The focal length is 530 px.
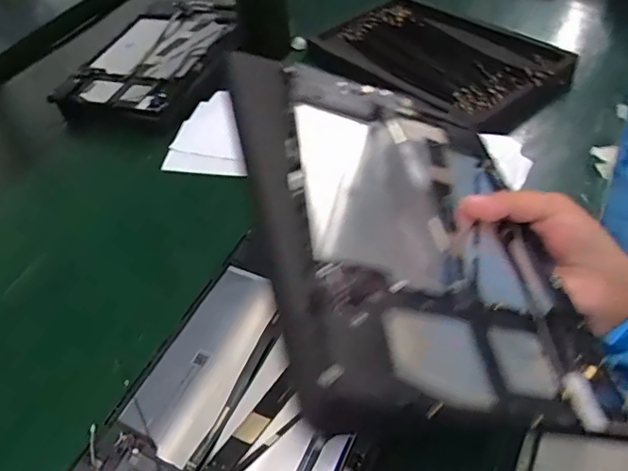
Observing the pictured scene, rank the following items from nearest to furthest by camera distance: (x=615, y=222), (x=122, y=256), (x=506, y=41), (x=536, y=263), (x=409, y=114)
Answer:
(x=536, y=263) → (x=409, y=114) → (x=122, y=256) → (x=506, y=41) → (x=615, y=222)

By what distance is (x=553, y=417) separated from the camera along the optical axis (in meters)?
0.218

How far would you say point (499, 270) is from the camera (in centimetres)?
27.4

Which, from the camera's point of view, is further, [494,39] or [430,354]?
[494,39]

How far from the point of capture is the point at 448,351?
0.222 m

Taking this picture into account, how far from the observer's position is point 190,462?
29.6 cm

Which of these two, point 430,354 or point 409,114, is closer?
point 430,354

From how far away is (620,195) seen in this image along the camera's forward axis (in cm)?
76.3

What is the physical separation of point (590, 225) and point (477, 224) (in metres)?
0.060

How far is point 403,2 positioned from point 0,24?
109.7cm

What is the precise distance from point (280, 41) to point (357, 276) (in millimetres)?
444

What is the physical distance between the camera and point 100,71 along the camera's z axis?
58.8cm

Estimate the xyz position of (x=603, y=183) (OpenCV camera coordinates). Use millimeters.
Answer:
(238, -43, 443)

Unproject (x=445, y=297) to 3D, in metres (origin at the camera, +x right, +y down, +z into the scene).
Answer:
(0.059, 0.028, 0.242)

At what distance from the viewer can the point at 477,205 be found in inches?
11.98

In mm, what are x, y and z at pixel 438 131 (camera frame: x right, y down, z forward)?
(85, -71, 365)

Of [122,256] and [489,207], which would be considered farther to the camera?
[122,256]

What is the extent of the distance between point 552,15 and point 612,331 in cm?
54.3

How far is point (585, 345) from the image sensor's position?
25.6 centimetres

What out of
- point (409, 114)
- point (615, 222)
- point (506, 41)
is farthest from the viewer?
point (615, 222)

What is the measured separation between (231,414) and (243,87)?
0.195 metres

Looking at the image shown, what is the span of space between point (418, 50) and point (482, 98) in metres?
0.107

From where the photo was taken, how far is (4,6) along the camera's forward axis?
124.1 cm
